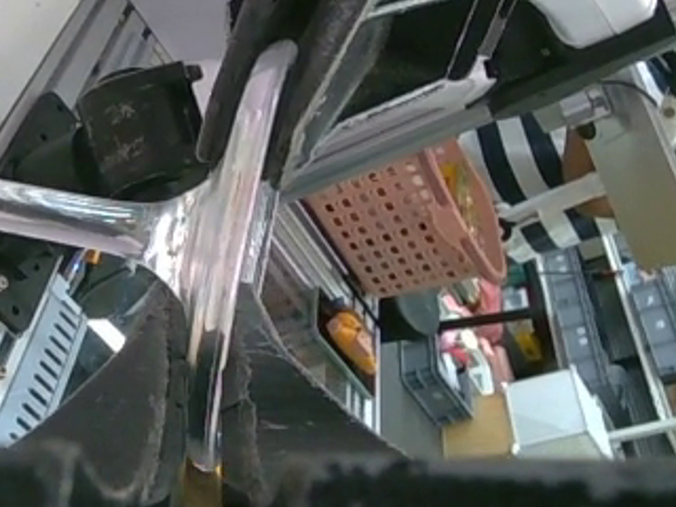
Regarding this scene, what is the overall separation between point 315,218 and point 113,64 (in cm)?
37.8

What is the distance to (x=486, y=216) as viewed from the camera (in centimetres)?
112.0

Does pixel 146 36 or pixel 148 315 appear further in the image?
pixel 146 36

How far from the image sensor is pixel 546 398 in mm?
3844

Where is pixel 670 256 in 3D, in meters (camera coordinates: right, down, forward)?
(0.404, 0.002, 1.077)

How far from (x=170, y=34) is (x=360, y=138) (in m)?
0.22

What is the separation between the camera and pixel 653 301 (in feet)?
15.06

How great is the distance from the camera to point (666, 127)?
104.6cm

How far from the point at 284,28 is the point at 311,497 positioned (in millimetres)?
110

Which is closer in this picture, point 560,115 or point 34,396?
point 34,396

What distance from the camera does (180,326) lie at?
0.12 metres

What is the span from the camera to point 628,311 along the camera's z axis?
4.57 meters

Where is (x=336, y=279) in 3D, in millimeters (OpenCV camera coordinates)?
(-4, 32, 1033)

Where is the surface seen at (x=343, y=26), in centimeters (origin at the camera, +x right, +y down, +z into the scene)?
(0.1, -3.8, 13.6)

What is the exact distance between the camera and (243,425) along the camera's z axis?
0.283ft

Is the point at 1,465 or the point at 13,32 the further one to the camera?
the point at 13,32

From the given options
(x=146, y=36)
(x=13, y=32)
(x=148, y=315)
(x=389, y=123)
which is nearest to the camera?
(x=148, y=315)

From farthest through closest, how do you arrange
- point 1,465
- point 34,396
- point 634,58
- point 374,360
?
point 374,360, point 634,58, point 34,396, point 1,465

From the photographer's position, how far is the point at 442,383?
148.90 inches

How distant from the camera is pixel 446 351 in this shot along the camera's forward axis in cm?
397.9

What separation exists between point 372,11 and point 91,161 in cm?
36.2

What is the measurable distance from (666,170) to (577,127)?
0.12 meters

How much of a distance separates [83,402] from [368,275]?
3.276 ft
